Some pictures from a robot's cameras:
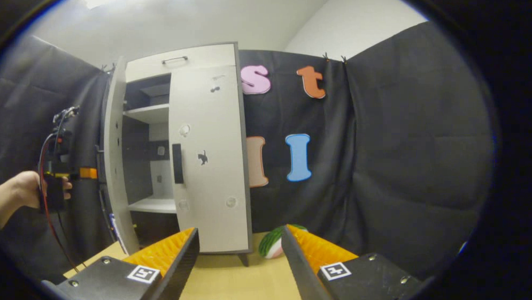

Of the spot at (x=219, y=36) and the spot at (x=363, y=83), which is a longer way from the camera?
The spot at (x=219, y=36)

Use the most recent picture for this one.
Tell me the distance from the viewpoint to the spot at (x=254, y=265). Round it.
About 25 inches

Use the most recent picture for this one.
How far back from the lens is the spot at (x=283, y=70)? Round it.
About 41 inches

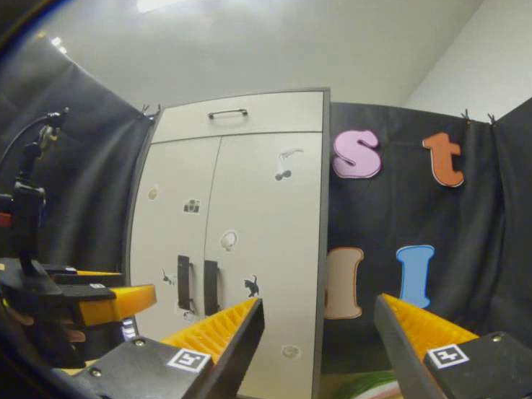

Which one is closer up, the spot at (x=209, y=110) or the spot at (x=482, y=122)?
The spot at (x=209, y=110)

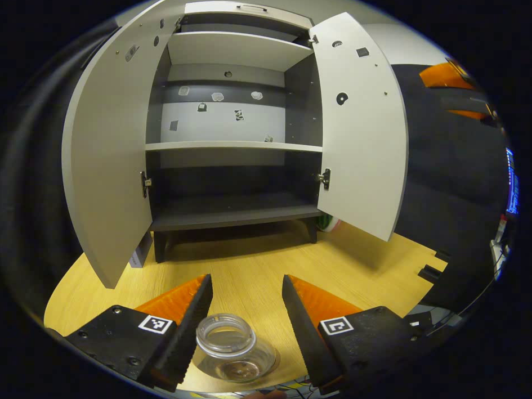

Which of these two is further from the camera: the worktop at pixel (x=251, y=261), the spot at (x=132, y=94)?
The worktop at pixel (x=251, y=261)

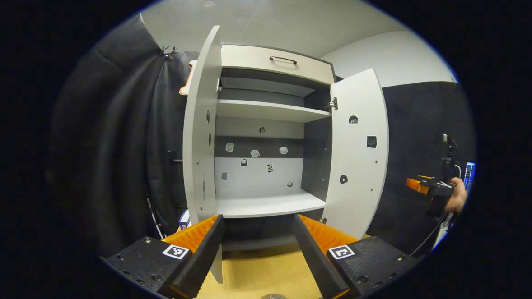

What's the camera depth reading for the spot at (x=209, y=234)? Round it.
About 4 inches

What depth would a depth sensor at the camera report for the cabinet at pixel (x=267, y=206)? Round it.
About 22 inches

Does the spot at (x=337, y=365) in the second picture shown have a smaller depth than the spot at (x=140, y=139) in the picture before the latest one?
No

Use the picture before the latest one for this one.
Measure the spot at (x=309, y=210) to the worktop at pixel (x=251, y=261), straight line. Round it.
About 9 inches

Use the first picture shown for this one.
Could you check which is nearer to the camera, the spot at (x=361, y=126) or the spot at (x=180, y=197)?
The spot at (x=180, y=197)

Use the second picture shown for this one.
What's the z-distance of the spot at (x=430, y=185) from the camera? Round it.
About 29 inches

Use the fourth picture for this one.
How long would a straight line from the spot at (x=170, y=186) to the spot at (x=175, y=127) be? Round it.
About 16 inches

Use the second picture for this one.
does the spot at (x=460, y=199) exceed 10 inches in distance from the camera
Yes

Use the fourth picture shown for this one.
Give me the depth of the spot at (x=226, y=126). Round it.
About 27 inches

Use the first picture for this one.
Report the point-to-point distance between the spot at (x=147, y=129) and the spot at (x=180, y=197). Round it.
About 19 inches

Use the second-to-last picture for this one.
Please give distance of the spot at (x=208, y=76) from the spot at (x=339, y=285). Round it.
About 35 inches

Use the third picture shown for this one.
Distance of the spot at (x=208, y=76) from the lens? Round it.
About 20 inches

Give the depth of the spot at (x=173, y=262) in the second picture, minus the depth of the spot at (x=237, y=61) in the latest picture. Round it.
4 inches

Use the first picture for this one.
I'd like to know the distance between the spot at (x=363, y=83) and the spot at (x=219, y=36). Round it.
About 78 inches

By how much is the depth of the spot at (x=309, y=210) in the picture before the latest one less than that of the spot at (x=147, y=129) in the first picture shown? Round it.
9 inches

